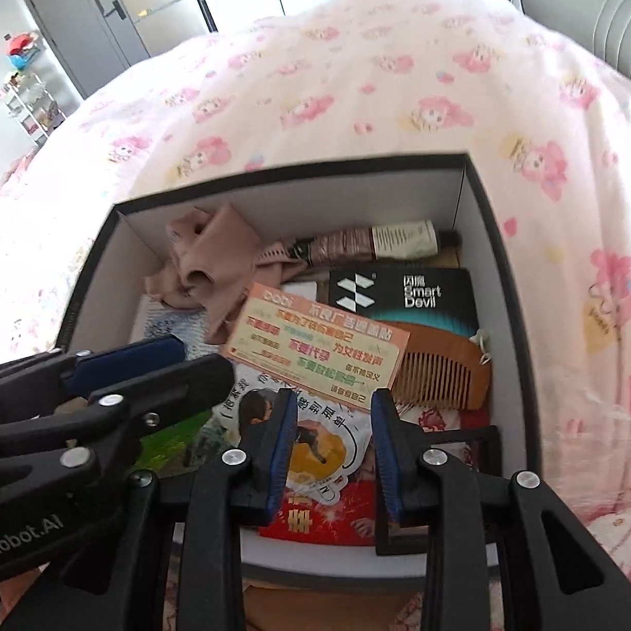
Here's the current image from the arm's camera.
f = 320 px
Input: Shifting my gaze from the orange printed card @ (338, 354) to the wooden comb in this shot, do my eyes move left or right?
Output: right
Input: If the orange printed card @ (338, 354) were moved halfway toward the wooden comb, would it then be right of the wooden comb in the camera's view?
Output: no
